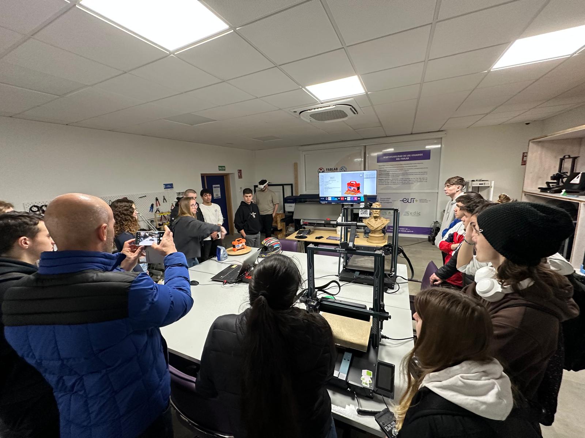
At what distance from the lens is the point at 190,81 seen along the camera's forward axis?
2076mm

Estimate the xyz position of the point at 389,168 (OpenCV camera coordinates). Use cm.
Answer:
(261, -136, 595)

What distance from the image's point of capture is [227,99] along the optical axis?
8.49ft

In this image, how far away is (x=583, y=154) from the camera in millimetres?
3443

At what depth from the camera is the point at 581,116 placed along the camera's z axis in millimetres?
3461

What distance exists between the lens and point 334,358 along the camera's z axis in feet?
2.92

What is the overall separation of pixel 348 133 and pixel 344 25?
3826mm

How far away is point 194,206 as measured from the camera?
2.98 metres

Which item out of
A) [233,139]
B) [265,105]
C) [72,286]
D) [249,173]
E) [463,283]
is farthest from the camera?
[249,173]

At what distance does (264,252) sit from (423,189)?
5.00 m

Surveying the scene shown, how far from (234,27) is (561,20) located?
83.6 inches

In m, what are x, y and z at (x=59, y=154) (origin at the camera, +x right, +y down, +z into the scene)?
(-3.32, -0.91, 3.13)

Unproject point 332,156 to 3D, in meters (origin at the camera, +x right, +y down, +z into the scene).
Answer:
(1.19, -1.85, 6.48)

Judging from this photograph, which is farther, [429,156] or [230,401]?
[429,156]

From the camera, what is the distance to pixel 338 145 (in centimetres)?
627

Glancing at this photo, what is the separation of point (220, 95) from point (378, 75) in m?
1.66

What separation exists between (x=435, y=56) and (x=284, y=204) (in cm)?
560

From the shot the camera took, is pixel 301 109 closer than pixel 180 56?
No

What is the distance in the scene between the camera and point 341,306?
1.22m

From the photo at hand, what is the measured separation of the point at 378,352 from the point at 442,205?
564 cm

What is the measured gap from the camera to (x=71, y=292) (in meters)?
0.74

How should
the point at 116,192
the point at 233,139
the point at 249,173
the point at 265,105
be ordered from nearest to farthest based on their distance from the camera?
the point at 265,105 < the point at 116,192 < the point at 233,139 < the point at 249,173

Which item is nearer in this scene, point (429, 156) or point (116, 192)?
point (116, 192)
